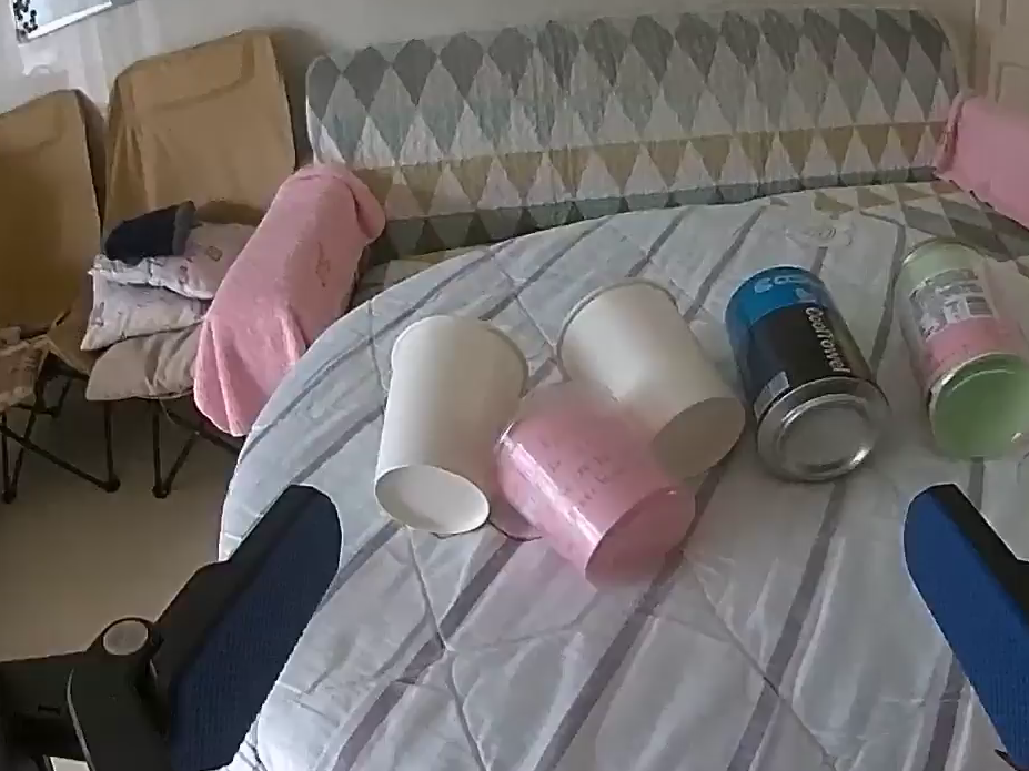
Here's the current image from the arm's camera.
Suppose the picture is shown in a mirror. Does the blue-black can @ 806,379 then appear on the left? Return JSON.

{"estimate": "yes"}

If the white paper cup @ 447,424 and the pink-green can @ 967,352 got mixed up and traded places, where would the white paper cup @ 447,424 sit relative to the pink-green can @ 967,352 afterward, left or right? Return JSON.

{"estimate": "right"}

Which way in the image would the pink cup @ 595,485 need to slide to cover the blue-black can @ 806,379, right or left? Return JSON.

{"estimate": "right"}

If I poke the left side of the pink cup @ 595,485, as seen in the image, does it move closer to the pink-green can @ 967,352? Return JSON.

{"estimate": "yes"}

